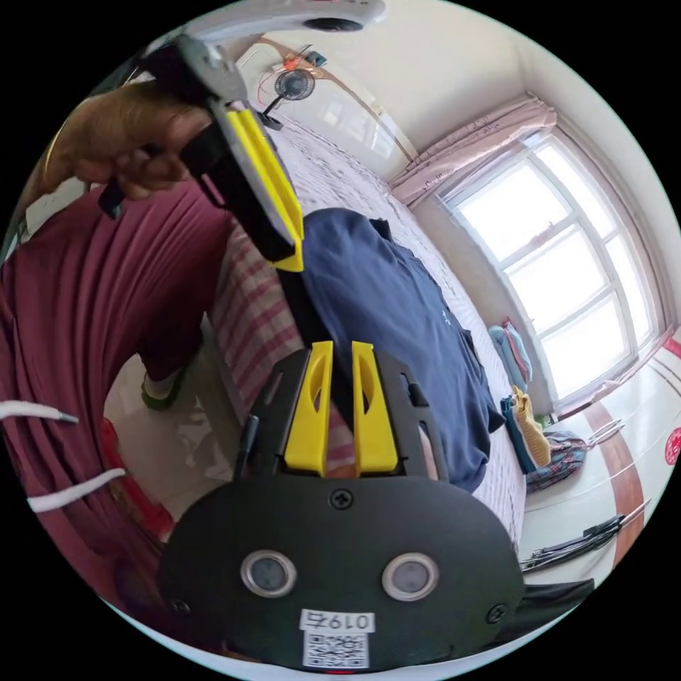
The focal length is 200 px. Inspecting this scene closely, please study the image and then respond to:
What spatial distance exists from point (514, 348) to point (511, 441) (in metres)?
0.953

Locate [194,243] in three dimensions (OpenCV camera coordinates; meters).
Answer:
(-0.166, -0.115, 0.169)

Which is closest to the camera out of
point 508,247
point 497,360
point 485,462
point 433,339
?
point 485,462

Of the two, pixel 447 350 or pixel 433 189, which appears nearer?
pixel 447 350

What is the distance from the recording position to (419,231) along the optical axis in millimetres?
1319

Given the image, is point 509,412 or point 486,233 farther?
point 486,233

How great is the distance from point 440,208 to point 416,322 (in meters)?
2.007

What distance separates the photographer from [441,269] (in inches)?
40.01

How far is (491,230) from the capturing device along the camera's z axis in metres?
1.489

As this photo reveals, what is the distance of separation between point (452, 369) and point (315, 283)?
312 mm

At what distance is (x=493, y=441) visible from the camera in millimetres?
378

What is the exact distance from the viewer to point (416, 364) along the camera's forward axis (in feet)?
0.783

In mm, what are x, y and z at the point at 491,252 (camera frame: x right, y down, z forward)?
(1498, -937, 1540)

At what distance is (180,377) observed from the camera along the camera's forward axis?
46.8 cm

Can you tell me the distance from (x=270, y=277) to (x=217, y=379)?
488 millimetres

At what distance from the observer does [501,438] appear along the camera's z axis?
0.436m

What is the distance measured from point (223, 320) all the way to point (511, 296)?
2119 mm

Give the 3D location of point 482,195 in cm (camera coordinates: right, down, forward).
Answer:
(147.1, -158.0, 141.7)

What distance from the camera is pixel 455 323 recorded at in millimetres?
548

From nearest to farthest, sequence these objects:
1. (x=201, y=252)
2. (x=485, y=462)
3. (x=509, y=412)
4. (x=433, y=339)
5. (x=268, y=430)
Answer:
(x=268, y=430)
(x=201, y=252)
(x=485, y=462)
(x=433, y=339)
(x=509, y=412)

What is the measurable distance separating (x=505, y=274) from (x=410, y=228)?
127.5cm

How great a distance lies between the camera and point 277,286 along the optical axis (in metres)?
0.208

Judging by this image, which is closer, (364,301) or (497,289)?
(364,301)
